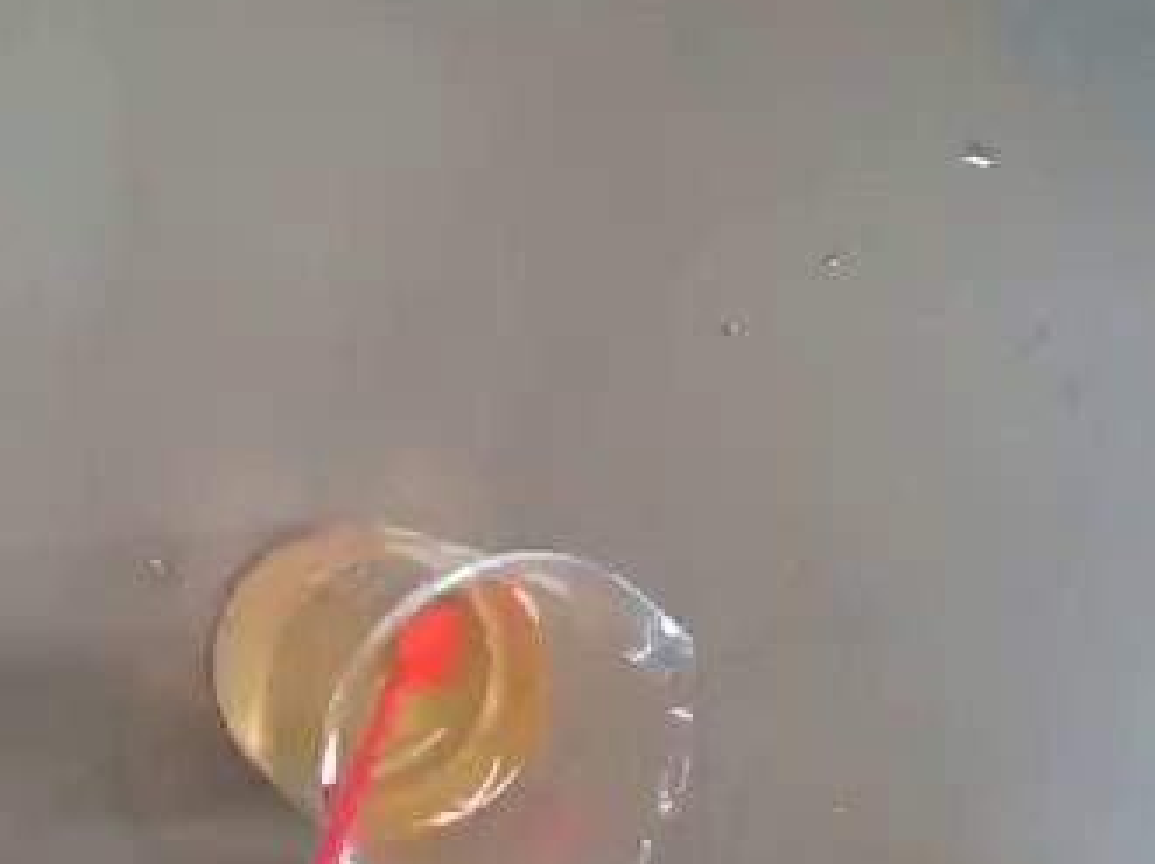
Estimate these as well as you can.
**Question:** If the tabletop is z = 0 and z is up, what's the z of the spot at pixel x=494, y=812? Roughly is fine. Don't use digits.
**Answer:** five centimetres

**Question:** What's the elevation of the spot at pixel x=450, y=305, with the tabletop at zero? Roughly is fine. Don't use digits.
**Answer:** zero centimetres

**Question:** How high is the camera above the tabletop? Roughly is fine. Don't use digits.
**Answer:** thirty-one centimetres

